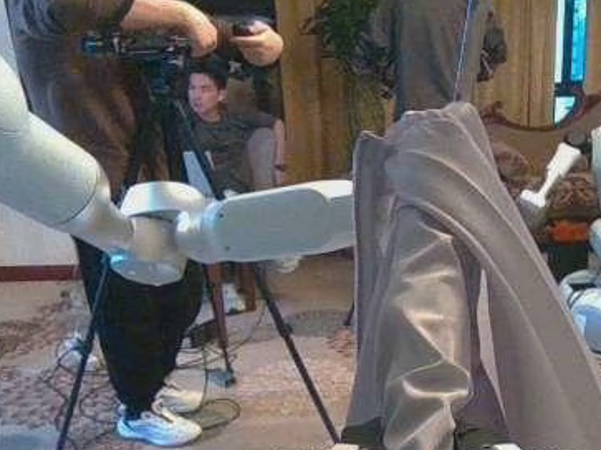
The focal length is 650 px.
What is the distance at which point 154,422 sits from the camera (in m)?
2.095

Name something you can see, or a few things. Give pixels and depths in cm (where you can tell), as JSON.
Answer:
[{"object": "tripod", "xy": [166, 126], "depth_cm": 187.6}, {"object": "clothes", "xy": [429, 287]}]

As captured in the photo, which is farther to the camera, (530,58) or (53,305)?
(530,58)

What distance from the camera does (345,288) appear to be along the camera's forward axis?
3.550 metres

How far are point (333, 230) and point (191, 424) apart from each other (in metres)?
1.640

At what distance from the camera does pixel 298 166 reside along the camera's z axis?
4.907 meters

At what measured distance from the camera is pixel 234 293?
10.955ft

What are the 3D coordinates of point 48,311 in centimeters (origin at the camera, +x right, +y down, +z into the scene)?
(-130.1, 46.3, 351.8)

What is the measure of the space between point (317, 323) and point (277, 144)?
1.224 meters

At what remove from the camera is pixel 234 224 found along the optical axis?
2.281 feet

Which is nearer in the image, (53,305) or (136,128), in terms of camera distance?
(136,128)

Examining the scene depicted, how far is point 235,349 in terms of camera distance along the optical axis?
2.827m

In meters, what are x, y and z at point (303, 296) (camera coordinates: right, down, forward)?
(0.022, 0.389, 3.465)

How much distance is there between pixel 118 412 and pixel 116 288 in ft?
1.957

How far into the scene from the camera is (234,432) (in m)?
2.135

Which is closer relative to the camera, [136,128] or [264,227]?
[264,227]

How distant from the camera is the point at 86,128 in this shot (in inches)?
68.98

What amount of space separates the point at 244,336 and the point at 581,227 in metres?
1.675
